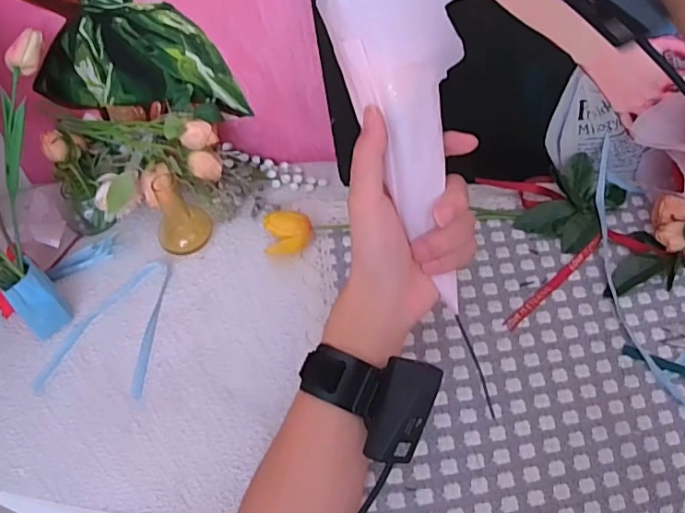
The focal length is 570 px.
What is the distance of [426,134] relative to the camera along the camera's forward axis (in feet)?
1.232

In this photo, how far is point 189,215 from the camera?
0.550 metres

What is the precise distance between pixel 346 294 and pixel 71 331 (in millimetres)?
310

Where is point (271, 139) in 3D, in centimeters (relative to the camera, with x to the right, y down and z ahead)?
(-7.8, -12.6, 60.4)

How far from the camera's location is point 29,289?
0.470 meters

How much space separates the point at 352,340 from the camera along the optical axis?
373 mm

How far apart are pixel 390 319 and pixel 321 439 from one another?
0.093 m

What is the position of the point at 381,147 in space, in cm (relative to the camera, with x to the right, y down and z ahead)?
(2.5, -7.2, 36.9)

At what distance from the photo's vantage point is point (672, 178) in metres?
0.526

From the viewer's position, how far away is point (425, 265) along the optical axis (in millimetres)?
397

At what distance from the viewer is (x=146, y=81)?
0.546 metres

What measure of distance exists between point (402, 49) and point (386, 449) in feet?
0.845

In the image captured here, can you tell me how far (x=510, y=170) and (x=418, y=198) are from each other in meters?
0.202

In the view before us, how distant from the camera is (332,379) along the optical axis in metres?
0.364

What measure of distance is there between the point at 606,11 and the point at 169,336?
441 millimetres

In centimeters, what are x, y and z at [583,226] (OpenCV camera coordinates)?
(23.1, -2.8, 51.1)

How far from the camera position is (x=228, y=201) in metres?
0.551

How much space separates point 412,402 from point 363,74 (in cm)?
21.4
